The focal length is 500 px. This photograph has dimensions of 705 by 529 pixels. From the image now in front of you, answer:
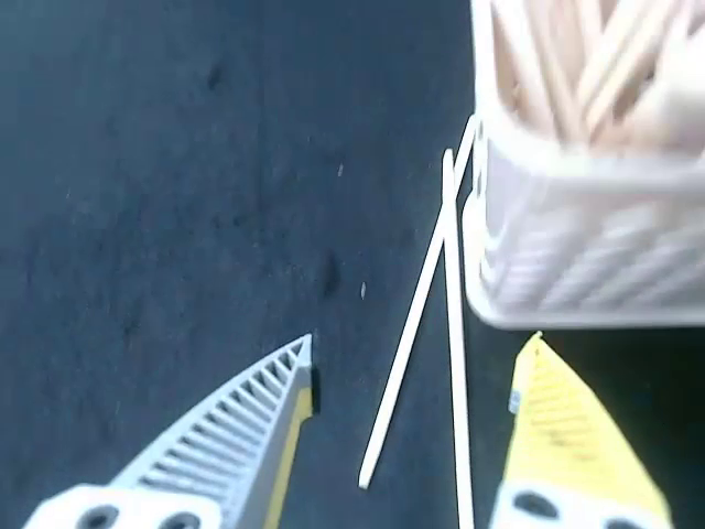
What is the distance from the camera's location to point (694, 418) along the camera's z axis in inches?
7.87

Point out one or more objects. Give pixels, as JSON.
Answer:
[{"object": "basket", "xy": [584, 248]}]

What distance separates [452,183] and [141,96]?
8.16 inches

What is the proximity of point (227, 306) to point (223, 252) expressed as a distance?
31 millimetres

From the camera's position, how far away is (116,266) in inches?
11.10

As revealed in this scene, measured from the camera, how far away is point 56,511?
0.069 metres

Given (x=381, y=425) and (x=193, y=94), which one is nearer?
(x=381, y=425)

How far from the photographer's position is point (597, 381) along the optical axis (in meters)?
0.211

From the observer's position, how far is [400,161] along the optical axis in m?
0.267

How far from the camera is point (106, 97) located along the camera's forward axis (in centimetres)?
32.9

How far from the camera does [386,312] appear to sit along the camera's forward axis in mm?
239

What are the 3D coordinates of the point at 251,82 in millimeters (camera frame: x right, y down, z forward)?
(-54, -109, 308)

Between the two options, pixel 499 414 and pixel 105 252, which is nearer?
pixel 499 414

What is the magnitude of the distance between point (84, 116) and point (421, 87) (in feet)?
0.713

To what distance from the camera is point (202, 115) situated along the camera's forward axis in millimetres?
307

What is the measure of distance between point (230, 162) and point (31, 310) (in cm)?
14.0

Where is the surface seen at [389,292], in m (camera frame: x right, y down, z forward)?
(0.024, 0.016, 0.242)
